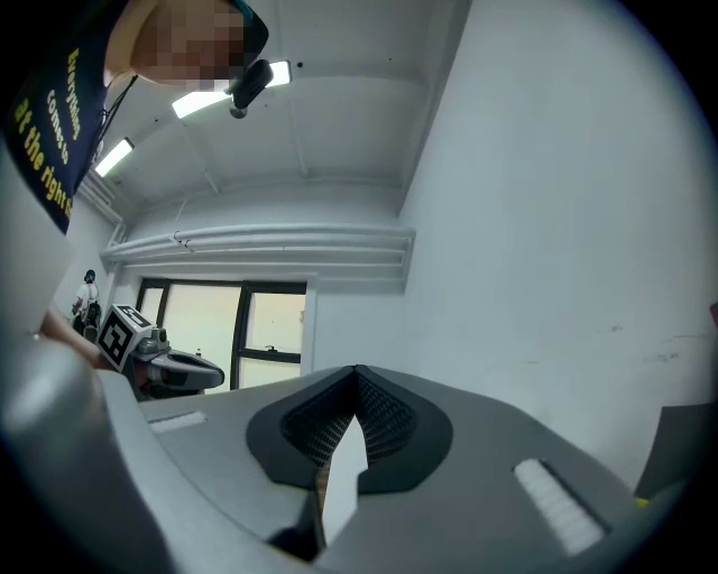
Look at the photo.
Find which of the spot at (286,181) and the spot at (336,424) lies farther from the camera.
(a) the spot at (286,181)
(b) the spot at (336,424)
(a) the spot at (286,181)
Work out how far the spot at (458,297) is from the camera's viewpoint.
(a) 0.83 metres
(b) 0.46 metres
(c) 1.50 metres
(a) 0.83 metres
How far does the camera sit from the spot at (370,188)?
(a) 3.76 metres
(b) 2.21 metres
(b) 2.21 metres
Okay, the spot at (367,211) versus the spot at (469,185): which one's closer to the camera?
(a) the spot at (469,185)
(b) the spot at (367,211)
(a) the spot at (469,185)
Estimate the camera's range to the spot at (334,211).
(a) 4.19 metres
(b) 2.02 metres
(b) 2.02 metres
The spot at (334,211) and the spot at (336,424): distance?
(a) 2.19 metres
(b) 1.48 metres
(a) 2.19 metres
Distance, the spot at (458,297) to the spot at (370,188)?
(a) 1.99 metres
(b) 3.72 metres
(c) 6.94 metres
(a) 1.99 metres
